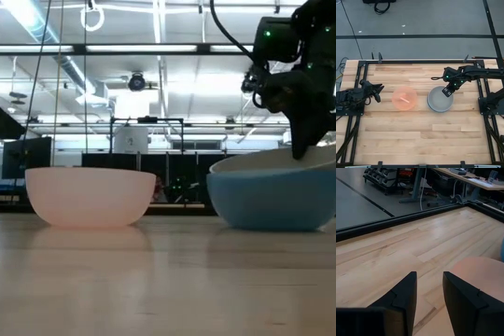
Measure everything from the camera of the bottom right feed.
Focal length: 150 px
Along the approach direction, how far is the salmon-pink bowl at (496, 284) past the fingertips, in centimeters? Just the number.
16.6
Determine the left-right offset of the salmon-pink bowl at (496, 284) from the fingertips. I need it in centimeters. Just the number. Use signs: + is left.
-14.8
